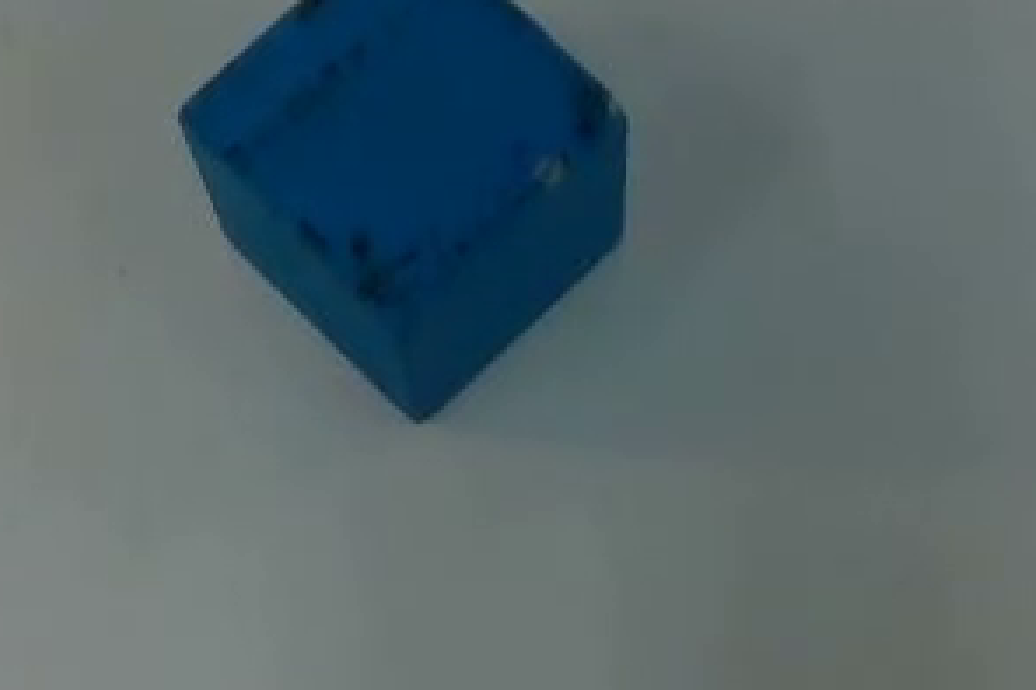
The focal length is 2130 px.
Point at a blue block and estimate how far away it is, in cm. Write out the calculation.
Pixel: (407, 162)
Edges: (277, 23), (554, 300)
Size in pixels = √((554 - 277)² + (300 - 23)²) = 392 px
True size ≈ 6.5 cm
Distance = focal length × true size / size in pixels = 2130 × 6.5 / 392 = 35.3 cm
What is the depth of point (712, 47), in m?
0.379
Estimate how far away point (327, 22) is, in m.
0.326
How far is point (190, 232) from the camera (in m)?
0.374
